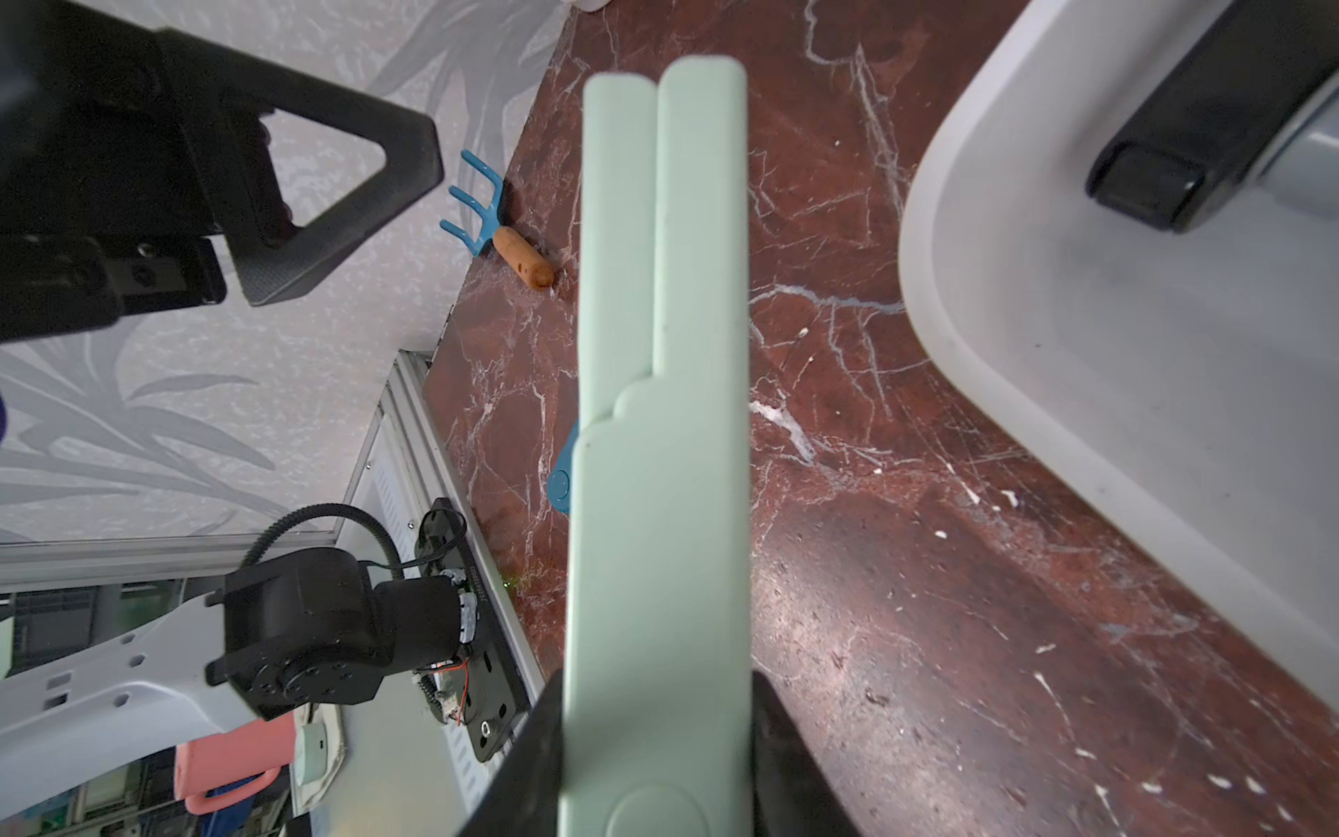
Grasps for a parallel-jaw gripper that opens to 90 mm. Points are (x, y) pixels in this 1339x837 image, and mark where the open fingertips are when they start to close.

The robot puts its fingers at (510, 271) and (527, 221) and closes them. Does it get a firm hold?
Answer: Yes

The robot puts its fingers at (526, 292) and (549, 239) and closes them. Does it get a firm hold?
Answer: Yes

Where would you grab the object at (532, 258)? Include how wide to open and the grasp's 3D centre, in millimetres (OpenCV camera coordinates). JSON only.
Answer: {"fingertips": [[515, 285], [548, 228]], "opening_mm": 53, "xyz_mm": [-98, -122, 377]}

